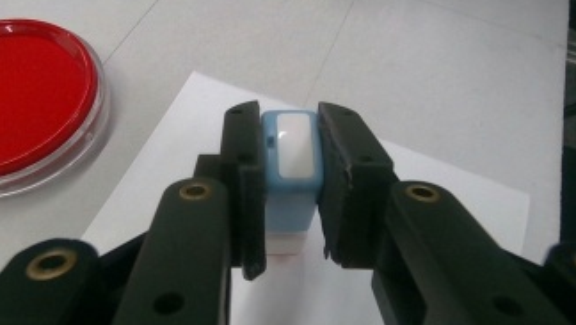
depth reading for point [68, 128]: 13.6 centimeters
point [109, 134] distance from lens: 15.3 centimeters
line length point [134, 75] to point [377, 286]: 13.8 centimeters
